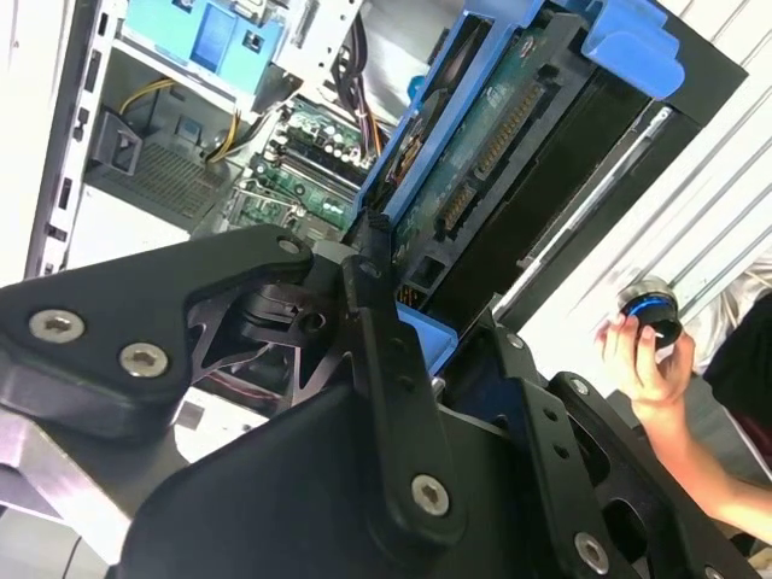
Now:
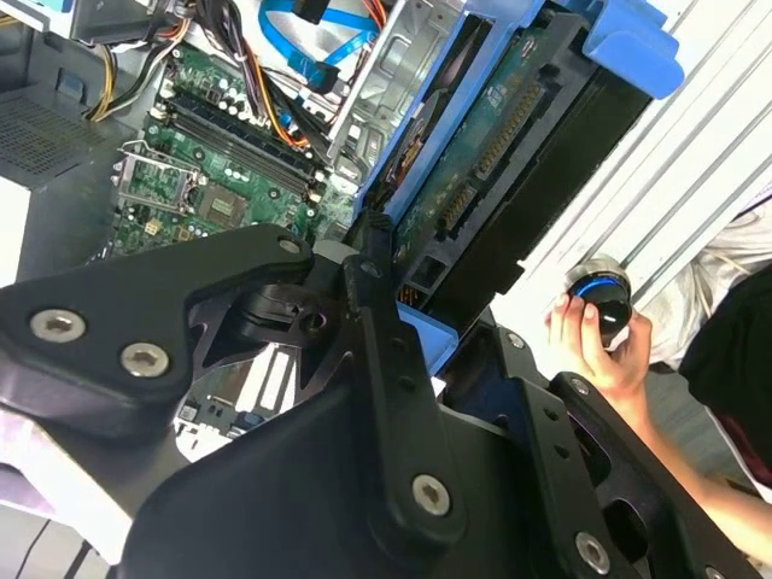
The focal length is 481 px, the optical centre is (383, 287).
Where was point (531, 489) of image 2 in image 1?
on the gripper
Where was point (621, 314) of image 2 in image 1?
[671, 331]
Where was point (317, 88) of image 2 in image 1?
hidden
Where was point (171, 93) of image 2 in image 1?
[285, 139]
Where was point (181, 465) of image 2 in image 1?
on the gripper
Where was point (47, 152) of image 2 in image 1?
[188, 196]
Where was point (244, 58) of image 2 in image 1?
[364, 115]
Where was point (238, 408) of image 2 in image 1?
hidden
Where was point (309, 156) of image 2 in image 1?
hidden
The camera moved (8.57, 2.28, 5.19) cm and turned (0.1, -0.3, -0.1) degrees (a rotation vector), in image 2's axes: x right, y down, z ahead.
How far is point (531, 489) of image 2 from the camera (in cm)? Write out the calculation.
Same point in image 1: it moves with the camera, so can't triangulate
Estimated depth ~ 7.7 cm
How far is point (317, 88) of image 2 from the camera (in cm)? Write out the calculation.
Same point in image 1: hidden, so can't triangulate
Estimated depth ~ 23.0 cm
